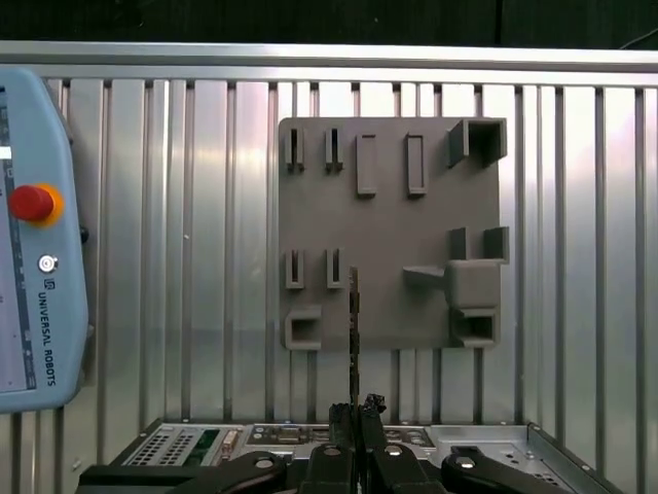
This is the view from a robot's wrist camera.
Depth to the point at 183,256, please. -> I'd estimate 38.1 centimeters.
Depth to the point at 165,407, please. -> I'd estimate 37.9 centimeters.
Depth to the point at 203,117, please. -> I'd estimate 38.4 centimeters.
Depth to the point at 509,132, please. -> I'd estimate 38.9 centimeters.
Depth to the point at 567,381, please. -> I'd estimate 38.4 centimeters.
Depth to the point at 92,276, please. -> I'd estimate 37.8 centimeters.
